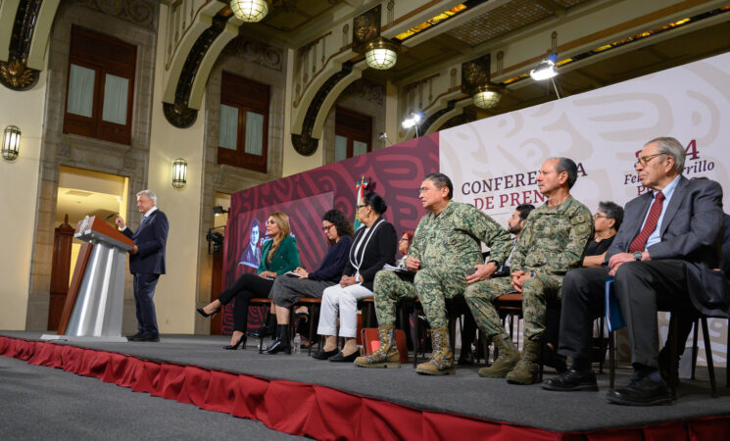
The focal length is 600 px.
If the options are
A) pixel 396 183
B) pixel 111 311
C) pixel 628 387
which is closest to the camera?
pixel 628 387

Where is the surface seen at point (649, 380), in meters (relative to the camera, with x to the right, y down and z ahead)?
(0.91, 0.51, 1.93)

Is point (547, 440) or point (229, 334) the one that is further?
point (229, 334)

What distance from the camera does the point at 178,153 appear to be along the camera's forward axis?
9609 millimetres

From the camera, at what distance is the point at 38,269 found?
813cm

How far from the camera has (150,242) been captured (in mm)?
5098

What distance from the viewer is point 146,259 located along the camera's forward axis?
511cm

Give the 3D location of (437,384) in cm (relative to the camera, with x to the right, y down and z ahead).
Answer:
(27, 62, 227)

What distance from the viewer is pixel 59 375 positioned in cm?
368

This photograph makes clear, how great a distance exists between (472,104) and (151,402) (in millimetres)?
10240

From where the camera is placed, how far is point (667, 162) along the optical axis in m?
2.32

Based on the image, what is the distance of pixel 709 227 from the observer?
2.10 meters

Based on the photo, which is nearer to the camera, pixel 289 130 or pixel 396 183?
pixel 396 183

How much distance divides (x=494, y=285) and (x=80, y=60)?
320 inches

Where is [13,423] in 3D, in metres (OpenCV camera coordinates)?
(-1.20, 0.69, 2.06)

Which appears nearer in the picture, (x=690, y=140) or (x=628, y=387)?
(x=628, y=387)

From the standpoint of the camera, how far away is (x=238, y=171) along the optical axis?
399 inches

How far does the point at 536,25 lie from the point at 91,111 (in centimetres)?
704

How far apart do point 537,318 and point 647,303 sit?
0.51 m

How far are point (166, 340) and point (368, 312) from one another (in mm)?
2976

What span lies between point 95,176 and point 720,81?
8101mm

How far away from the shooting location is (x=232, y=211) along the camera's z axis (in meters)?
9.53

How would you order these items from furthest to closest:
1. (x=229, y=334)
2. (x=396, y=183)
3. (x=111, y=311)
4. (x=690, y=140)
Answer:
1. (x=229, y=334)
2. (x=396, y=183)
3. (x=111, y=311)
4. (x=690, y=140)
